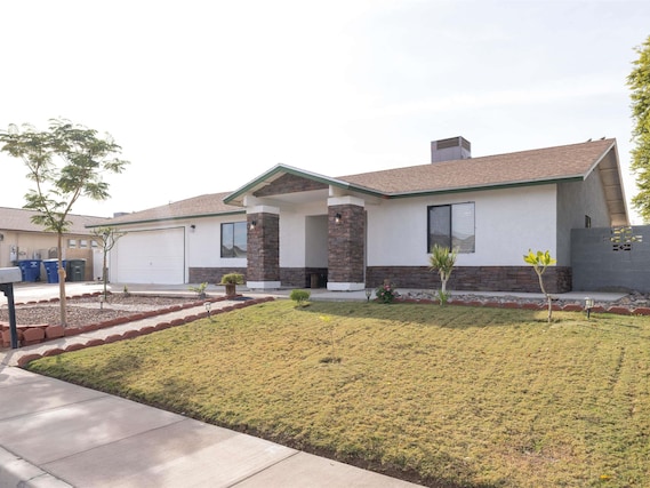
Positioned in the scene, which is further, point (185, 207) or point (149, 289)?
point (185, 207)

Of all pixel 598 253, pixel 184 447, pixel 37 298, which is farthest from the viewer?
pixel 37 298

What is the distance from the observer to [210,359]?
646 centimetres

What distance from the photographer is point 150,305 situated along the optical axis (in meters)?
12.5

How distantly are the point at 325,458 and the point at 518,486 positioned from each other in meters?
1.42

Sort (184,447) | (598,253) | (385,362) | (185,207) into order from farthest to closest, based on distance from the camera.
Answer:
(185,207)
(598,253)
(385,362)
(184,447)

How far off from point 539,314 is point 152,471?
21.3 ft

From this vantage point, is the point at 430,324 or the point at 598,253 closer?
the point at 430,324

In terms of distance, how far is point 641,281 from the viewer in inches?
478

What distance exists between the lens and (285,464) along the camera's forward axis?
3.46m

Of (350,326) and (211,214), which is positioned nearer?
(350,326)

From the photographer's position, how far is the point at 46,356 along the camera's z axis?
286 inches

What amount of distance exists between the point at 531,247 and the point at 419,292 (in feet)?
10.5

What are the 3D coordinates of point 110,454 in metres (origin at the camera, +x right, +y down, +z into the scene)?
(-1.79, 1.76, 3.73)

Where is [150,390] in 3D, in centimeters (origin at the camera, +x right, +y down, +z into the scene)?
(-210, 175, 536)

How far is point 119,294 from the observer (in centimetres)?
1550

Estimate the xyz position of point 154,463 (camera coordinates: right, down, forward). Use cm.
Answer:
(-134, 173, 353)

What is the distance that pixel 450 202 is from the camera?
13.2 m

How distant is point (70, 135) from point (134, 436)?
766 cm

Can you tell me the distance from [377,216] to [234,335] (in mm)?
8023

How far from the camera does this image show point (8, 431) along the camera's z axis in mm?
4290

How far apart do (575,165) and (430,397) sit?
31.9ft

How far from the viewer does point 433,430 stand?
149 inches
